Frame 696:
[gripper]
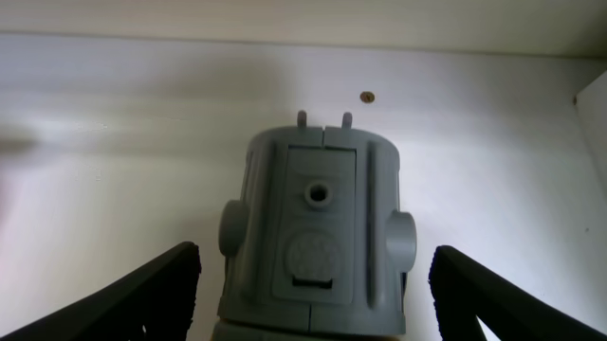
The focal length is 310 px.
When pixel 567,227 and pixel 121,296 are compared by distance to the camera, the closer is pixel 121,296.
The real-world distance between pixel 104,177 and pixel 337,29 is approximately 5.6 in.
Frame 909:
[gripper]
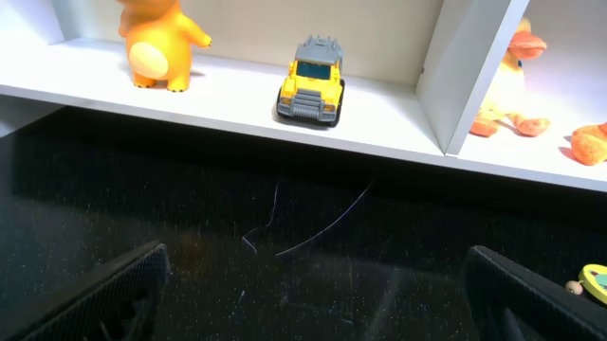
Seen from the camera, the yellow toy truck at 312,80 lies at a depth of 11.2 in.
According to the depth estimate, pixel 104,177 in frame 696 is 5.8 in from the camera.
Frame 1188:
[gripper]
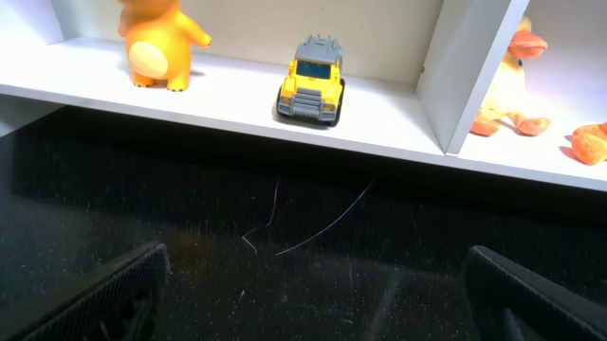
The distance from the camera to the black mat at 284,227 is 12.5 in.
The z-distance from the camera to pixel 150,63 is 12.5 in.
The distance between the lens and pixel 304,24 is 16.5 in.
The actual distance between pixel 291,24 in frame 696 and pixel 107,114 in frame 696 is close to 4.3 in.
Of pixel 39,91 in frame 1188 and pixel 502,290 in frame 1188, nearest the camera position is pixel 502,290 in frame 1188.
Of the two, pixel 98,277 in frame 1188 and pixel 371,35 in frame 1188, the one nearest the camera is pixel 98,277 in frame 1188.
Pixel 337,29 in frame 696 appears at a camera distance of 6.6 in.
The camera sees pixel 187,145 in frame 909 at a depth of 16.8 in.
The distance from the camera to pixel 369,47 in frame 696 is 7.0 in.
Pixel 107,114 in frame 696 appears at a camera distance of 6.5 in.
